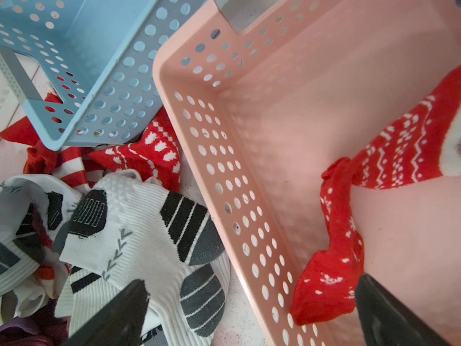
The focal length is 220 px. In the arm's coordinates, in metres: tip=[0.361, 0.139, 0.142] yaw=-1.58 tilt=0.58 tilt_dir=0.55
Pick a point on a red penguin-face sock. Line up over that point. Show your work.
Red penguin-face sock: at (413, 156)
Going straight down, the gripper lands at: (291, 226)
Error right in the picture ≈ 0.088 m
Error up in the picture ≈ 0.059 m
Picture right, in the arm's axes = (cos(yaw), sin(yaw)) = (cos(-1.58), sin(-1.58)) = (-0.009, -1.000)
Picture up, in the arm's axes = (-sin(yaw), cos(yaw)) = (1.000, -0.009)
Move = error right · picture right + error up · picture up = 0.088 · (-0.009, -1.000) + 0.059 · (1.000, -0.009) = (0.058, -0.089) m
New position = tip + move = (0.361, 0.139) + (0.058, -0.089) = (0.419, 0.050) m
Distance to move = √(0.058² + (-0.089)²) = 0.106 m
Lined up before moving (within 0.02 m)? 0.106 ≥ 0.02, so no
